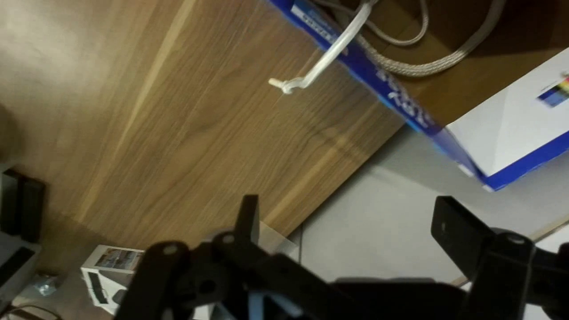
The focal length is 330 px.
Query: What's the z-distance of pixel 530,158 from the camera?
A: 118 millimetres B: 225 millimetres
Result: B
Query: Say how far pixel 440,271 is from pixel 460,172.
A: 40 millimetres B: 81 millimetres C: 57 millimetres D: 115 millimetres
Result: D
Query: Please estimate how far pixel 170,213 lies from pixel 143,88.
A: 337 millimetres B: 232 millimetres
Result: B
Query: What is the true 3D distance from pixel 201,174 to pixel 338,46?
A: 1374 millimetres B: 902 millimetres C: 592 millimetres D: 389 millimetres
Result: D
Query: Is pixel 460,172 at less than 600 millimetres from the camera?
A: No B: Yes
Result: B
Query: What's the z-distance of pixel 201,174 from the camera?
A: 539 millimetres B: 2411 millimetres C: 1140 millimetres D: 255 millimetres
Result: A
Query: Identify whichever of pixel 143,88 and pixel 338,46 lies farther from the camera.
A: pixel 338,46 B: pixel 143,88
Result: B
